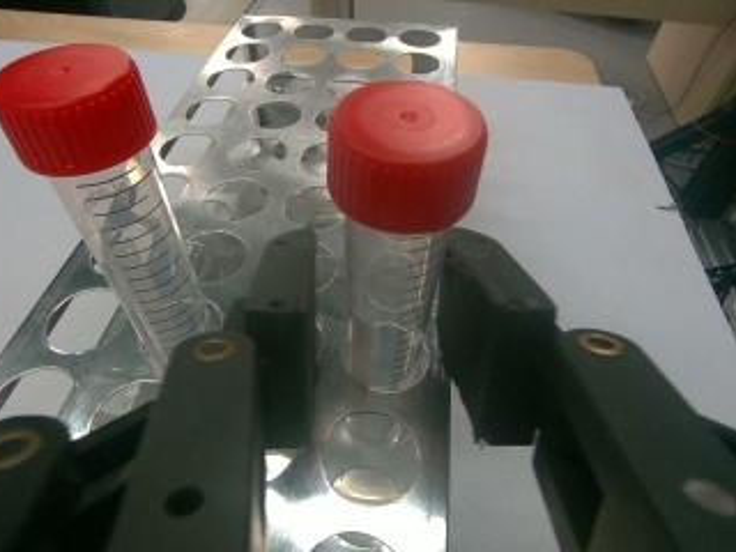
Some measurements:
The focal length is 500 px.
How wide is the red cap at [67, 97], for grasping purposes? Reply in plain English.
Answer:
Around 0.020 metres across.
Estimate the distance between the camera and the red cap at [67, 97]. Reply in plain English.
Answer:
That's 0.068 metres.
